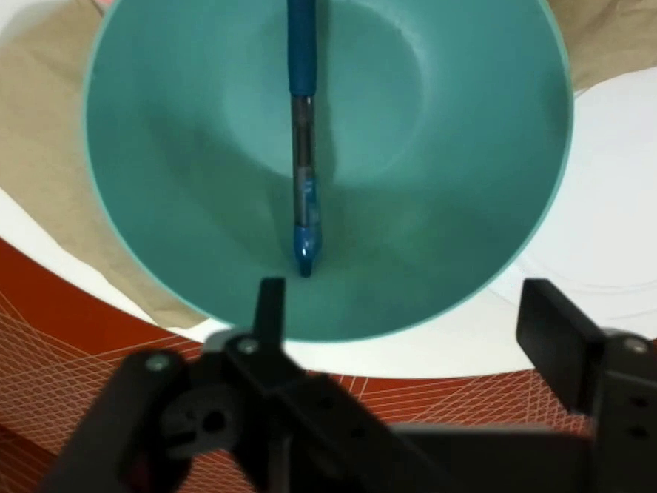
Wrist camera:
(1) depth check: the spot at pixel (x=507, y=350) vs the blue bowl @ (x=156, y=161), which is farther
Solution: The spot at pixel (x=507, y=350).
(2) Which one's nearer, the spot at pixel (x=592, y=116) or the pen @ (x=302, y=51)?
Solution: The pen @ (x=302, y=51).
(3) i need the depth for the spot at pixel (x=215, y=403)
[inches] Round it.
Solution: Approximately 4 inches.
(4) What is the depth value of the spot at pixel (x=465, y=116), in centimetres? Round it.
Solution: Approximately 23 centimetres.
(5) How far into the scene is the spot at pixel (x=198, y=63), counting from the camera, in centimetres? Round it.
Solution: Approximately 22 centimetres.
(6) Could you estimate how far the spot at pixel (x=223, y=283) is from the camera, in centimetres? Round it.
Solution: Approximately 23 centimetres.
